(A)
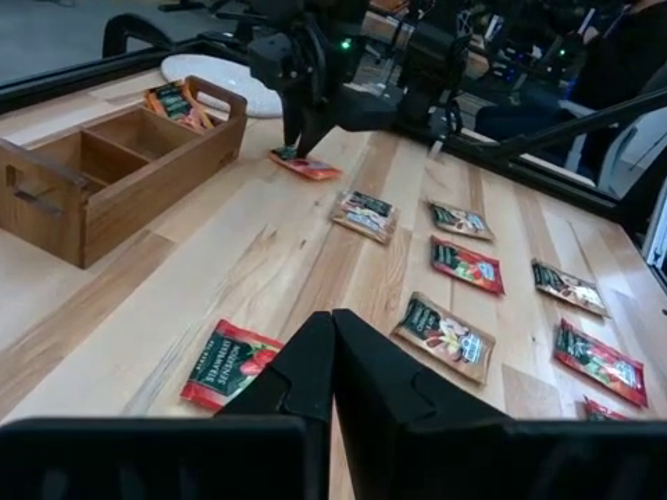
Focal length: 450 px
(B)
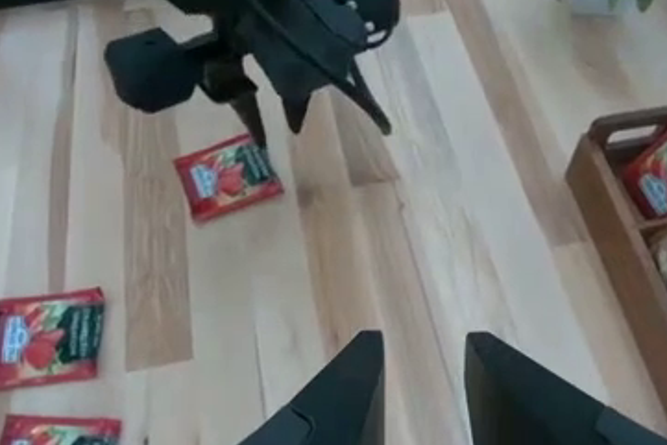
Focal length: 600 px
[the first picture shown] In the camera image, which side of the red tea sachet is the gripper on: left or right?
left

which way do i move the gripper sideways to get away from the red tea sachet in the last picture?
right

